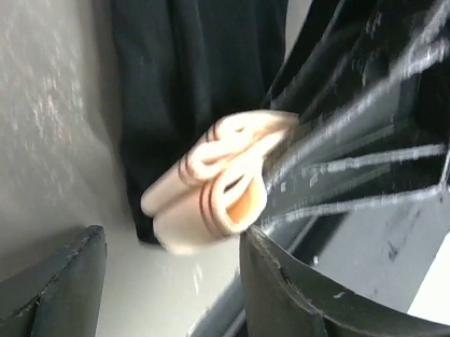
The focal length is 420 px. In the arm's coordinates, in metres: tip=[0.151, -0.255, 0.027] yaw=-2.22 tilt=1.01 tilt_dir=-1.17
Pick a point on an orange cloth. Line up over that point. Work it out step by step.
Orange cloth: at (210, 196)
Where the gripper would land: (169, 235)
Offset right in the image ≈ -0.001 m
Offset up in the image ≈ 0.015 m
Image right, in the arm's axes = (cos(yaw), sin(yaw)) = (cos(-2.22), sin(-2.22)) = (-0.605, -0.797)
Image up, in the arm's axes = (-sin(yaw), cos(yaw)) = (0.797, -0.605)
Move = offset right * image right + offset up * image up = -0.001 * (-0.605, -0.797) + 0.015 * (0.797, -0.605) = (0.013, -0.008) m
Target = tip + move = (0.151, -0.255) + (0.013, -0.008) = (0.164, -0.263) m
Distance to move = sqrt(0.013^2 + (-0.008)^2) = 0.015 m
Lined up to begin with (within 0.02 m)? 0.015 < 0.02, so yes
